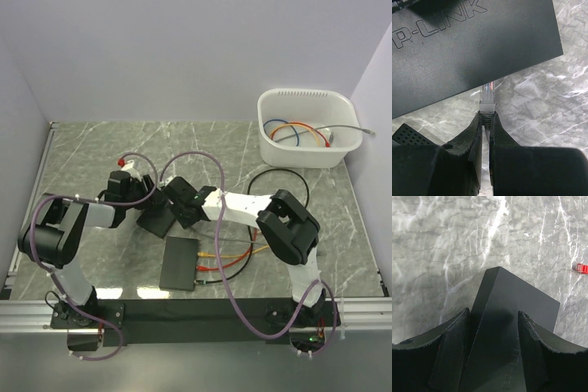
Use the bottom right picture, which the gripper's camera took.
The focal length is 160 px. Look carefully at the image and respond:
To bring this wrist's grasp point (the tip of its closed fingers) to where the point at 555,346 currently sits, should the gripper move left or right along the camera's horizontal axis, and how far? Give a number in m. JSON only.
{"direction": "right", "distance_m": 0.025}

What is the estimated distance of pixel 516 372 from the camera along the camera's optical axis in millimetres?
154

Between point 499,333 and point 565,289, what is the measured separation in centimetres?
15.0

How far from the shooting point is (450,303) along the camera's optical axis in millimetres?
147

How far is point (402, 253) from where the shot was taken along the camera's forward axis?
127 mm

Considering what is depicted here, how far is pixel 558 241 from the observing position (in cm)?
22.9

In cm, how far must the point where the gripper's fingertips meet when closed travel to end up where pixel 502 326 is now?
1.4

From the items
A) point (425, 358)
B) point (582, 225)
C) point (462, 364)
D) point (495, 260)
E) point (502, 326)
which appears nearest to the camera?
point (425, 358)

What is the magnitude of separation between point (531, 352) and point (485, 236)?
0.406 ft

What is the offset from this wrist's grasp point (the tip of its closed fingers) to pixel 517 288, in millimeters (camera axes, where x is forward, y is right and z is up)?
(5, 23, 24)

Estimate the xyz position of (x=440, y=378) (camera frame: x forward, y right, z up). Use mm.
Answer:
(81, -25, -42)

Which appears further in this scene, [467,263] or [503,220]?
[503,220]

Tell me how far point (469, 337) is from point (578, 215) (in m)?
0.267

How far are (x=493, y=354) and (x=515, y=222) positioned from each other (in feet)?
0.486

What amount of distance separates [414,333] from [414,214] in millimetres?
96

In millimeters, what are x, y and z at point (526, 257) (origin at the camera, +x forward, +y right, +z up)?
(196, 46, 46)

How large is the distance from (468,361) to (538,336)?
7.0 centimetres

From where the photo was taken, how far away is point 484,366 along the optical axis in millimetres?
136

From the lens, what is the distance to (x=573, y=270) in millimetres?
251

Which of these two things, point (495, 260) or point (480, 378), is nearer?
point (480, 378)

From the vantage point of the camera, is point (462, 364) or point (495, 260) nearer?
point (462, 364)

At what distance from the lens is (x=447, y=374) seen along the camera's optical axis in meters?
0.091

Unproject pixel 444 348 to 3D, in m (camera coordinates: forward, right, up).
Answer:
(0.085, -0.024, -0.029)

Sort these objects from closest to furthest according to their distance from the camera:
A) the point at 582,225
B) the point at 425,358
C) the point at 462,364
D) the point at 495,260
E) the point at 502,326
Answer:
the point at 425,358 < the point at 462,364 < the point at 502,326 < the point at 495,260 < the point at 582,225

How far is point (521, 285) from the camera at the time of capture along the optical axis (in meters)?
0.157

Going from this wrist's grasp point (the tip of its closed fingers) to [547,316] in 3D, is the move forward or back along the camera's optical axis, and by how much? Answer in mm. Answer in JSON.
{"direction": "forward", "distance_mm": 26}

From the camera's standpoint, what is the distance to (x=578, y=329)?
26.0cm
